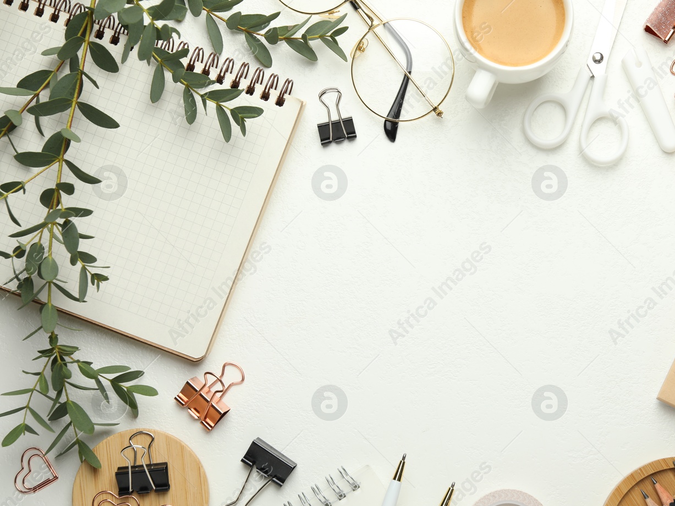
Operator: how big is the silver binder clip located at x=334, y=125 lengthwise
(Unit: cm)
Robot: About 2.8cm.
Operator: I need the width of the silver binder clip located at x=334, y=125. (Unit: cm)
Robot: Around 1.9cm across.
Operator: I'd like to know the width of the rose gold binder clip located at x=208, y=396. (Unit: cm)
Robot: Around 2.6cm across.
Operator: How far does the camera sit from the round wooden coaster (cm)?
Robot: Close to 43.0cm.
